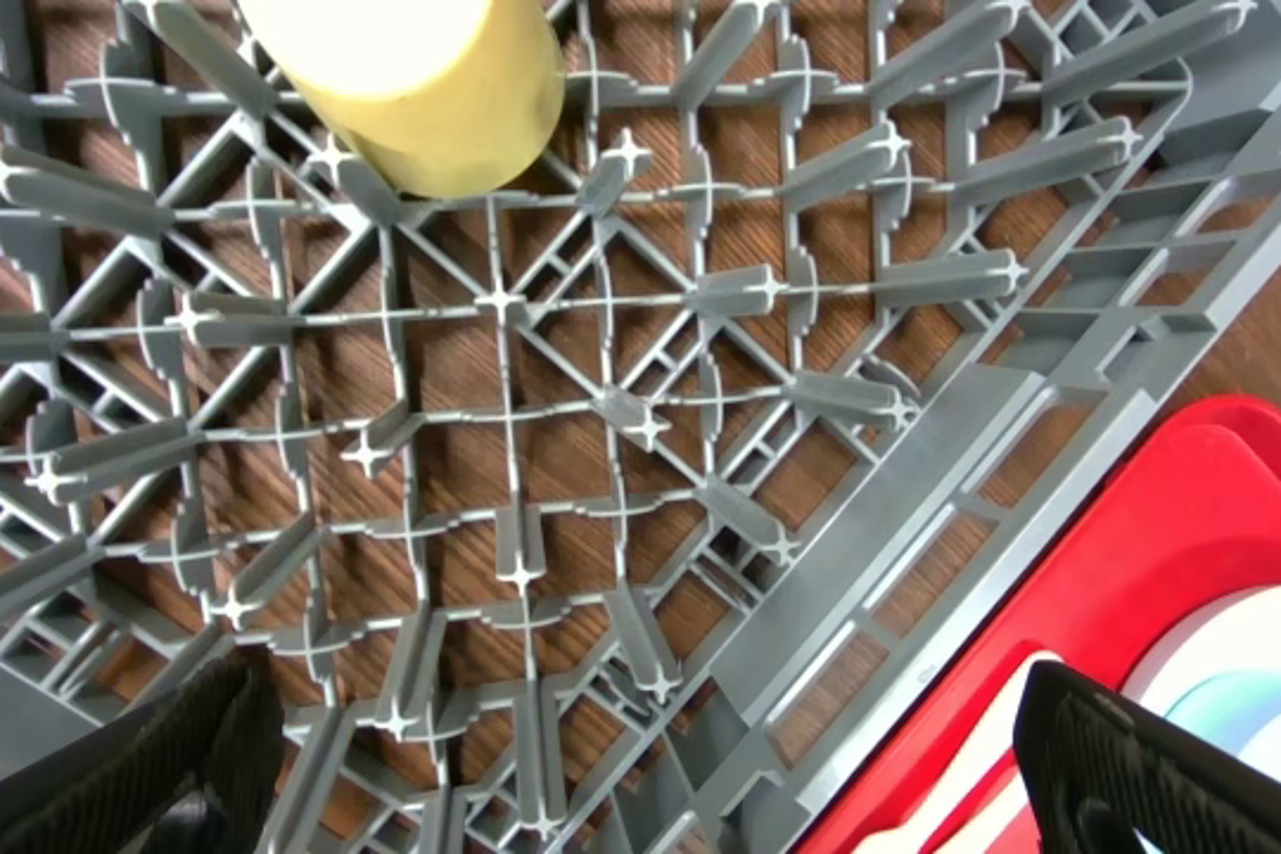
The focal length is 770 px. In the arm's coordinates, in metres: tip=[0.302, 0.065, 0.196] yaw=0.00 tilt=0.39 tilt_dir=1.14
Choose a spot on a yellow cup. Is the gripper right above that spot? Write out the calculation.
Yellow cup: pixel (402, 86)
Spot straight below the gripper: (553, 460)
Error right in the image ≈ -0.039 m
Error up in the image ≈ 0.100 m
Image right, in the arm's axes = (cos(yaw), sin(yaw)) = (cos(0.00), sin(0.00)) = (1.000, 0.000)
Image up, in the arm's axes = (-sin(yaw), cos(yaw)) = (0.000, 1.000)
Move = error right × image right + error up × image up = -0.039 × (1.000, 0.000) + 0.100 × (0.000, 1.000) = (-0.039, 0.100) m
Goal = tip + move = (0.302, 0.065) + (-0.039, 0.100) = (0.263, 0.165) m
Distance to move = √((-0.039)² + 0.100²) = 0.107 m
Lined up (within 0.02 m)? 0.107 ≥ 0.02, so no
